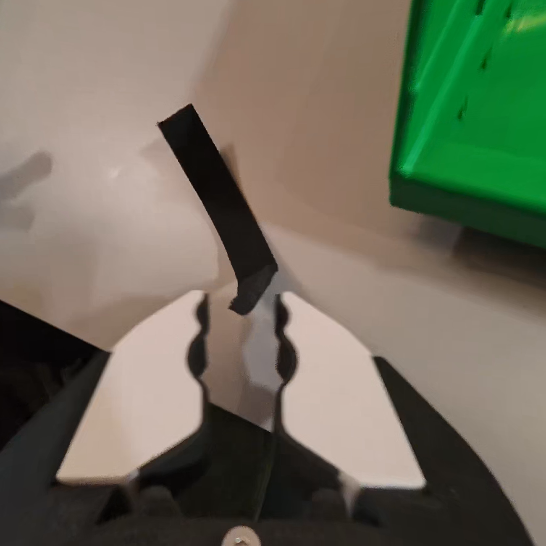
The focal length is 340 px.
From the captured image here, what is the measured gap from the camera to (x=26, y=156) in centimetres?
24.2

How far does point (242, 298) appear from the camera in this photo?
16.4 cm

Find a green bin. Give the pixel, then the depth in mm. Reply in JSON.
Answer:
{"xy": [521, 86], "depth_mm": 163}

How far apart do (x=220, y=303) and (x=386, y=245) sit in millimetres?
87

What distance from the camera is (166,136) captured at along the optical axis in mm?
209

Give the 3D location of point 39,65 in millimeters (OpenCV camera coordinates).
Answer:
(-176, -151, 257)

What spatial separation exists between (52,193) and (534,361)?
0.28 meters

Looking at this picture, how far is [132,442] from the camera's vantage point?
6.4cm

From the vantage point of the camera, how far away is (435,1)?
0.267 feet

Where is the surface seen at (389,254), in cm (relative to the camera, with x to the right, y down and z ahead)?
(5.1, -0.7, 16.4)

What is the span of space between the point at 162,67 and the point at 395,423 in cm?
24.1

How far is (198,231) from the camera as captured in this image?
0.631ft

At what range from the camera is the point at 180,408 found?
0.238 ft

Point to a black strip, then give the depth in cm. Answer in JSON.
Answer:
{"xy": [216, 195], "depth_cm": 19.3}

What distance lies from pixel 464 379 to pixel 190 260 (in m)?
0.14

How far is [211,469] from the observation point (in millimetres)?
239
